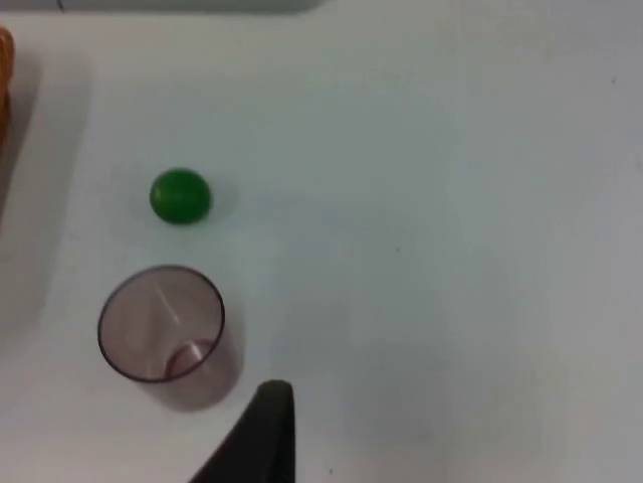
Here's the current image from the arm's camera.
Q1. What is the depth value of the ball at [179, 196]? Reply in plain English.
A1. From the lens, the ball at [179, 196] is about 18.0 in away.

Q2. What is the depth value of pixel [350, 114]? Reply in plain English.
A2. From the lens, pixel [350, 114] is about 21.2 in away.

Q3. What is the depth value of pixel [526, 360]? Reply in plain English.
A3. From the lens, pixel [526, 360] is about 16.7 in away.

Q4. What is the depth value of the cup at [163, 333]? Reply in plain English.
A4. From the lens, the cup at [163, 333] is about 16.0 in away.

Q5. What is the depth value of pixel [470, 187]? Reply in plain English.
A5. From the lens, pixel [470, 187] is about 19.5 in away.

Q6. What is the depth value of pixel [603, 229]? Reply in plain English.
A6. From the lens, pixel [603, 229] is about 18.6 in away.

